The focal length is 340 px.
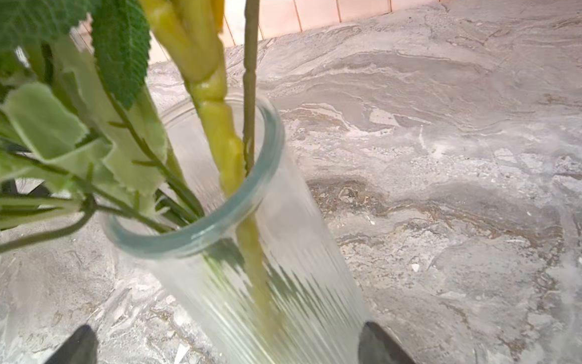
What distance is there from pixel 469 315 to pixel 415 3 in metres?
0.446

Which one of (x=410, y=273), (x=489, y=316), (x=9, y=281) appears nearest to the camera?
(x=489, y=316)

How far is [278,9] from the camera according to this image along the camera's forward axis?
0.582 metres

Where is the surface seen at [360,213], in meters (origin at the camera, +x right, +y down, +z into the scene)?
(0.057, 0.024, 0.314)

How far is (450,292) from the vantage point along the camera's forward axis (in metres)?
0.259

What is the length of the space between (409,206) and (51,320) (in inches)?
14.83

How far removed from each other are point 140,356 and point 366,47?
1.425 feet

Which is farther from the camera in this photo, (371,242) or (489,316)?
(371,242)

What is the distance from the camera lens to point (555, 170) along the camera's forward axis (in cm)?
29.5

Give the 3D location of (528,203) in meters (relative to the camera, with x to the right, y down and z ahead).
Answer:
(0.168, 0.012, 0.284)

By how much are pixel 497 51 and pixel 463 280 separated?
25.4cm

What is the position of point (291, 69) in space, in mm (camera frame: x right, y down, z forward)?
(-3, -160, 497)

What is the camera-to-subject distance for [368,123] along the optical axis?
38.0 centimetres

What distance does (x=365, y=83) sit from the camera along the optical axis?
0.426 m

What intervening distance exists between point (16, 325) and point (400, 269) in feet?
1.330

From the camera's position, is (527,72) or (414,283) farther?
(527,72)

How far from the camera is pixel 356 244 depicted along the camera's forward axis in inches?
11.73

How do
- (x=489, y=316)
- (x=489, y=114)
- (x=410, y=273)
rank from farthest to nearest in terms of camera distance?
(x=489, y=114) → (x=410, y=273) → (x=489, y=316)

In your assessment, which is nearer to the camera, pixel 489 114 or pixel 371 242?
pixel 371 242

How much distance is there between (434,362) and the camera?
237 mm

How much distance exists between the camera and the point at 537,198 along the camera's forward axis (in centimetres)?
28.5

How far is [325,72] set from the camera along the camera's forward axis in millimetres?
463
